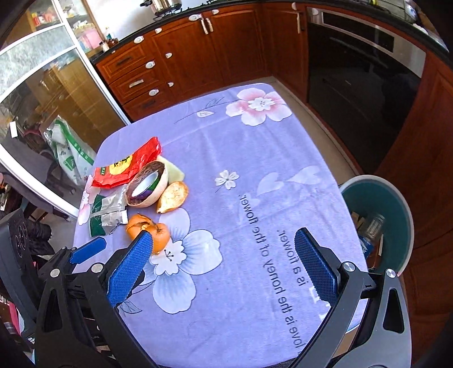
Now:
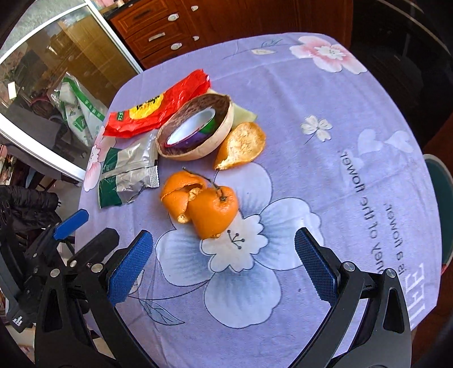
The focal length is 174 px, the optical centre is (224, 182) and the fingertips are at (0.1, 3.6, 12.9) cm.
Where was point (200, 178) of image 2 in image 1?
[146, 218]
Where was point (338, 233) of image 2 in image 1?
[233, 252]
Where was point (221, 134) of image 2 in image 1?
[157, 191]
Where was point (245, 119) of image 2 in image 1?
[177, 179]
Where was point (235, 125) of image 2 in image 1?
[170, 183]
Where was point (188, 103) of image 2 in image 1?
[145, 166]
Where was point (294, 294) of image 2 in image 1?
[204, 292]
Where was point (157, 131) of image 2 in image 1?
[126, 186]
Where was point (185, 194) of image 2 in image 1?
[139, 228]
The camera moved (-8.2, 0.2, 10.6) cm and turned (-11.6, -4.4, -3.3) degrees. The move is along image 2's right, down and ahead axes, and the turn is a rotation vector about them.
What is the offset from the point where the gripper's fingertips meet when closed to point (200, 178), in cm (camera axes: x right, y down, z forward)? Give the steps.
Same point in image 1: (146, 218)
Lens distortion: too large to triangulate
Depth ~ 16.6 cm
Right of the camera = (x - centre x) * depth / focal length = (200 - 224) * 16.6 / 174 = -2.3 cm
Down from the camera = (y - centre y) * depth / focal length = (178 - 182) * 16.6 / 174 = -0.4 cm
From the fingertips = (right, down, depth) - fingertips = (-2.3, -0.4, 16.6) - (0.1, 3.6, 12.9) = (-2.4, -4.0, 3.7) cm
Between the fingers? no
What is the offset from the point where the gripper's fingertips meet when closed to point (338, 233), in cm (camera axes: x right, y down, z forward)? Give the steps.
Same point in image 1: (233, 252)
Lens distortion: too large to triangulate
Depth ~ 13.4 cm
Right of the camera ~ 10.9 cm
Down from the camera ~ 4.9 cm
From the fingertips = (right, down, depth) - fingertips = (10.9, 4.9, 13.4) - (0.1, 3.6, 12.9) = (10.8, 1.3, 0.5) cm
Between the fingers? no
